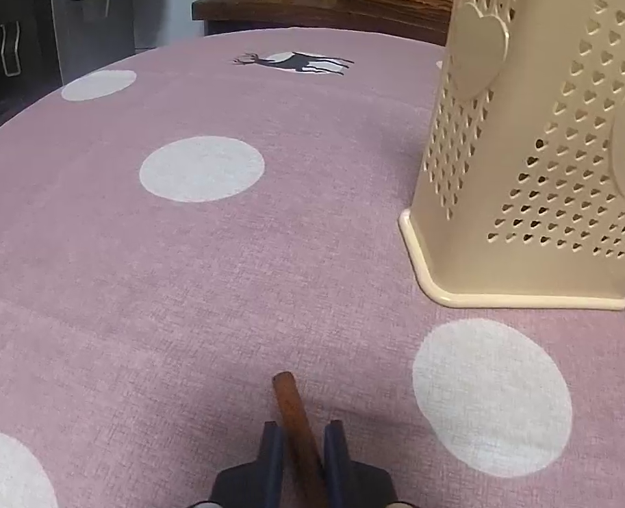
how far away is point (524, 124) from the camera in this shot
about 4.4 inches
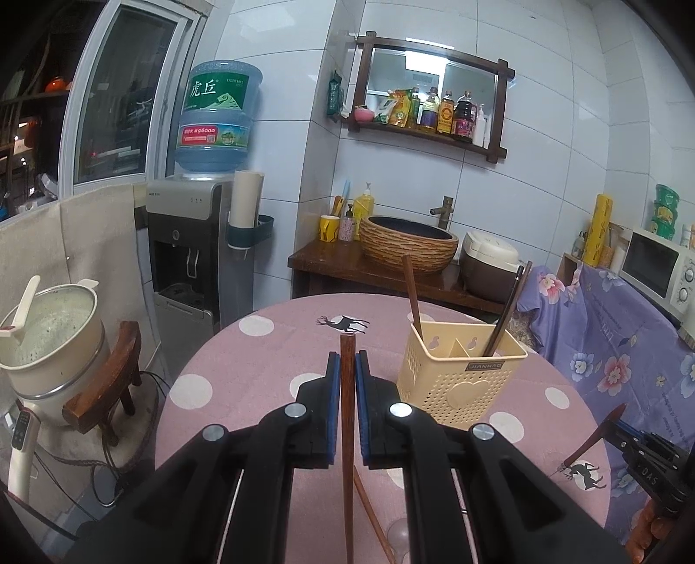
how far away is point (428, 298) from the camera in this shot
about 34.0 inches
